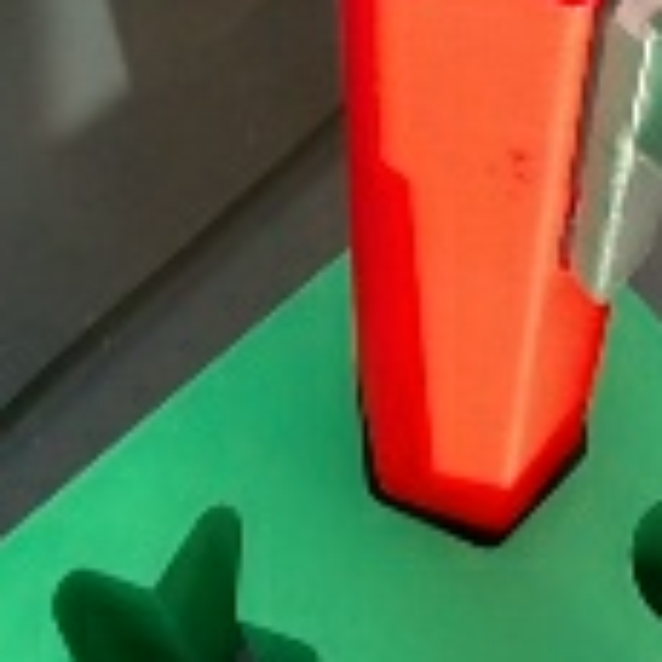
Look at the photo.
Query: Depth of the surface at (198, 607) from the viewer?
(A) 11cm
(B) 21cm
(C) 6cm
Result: B
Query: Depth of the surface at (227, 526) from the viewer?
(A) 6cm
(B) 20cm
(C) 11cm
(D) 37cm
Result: B
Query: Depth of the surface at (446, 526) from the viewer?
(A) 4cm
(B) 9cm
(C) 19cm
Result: C
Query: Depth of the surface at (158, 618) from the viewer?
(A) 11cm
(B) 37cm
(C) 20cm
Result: C
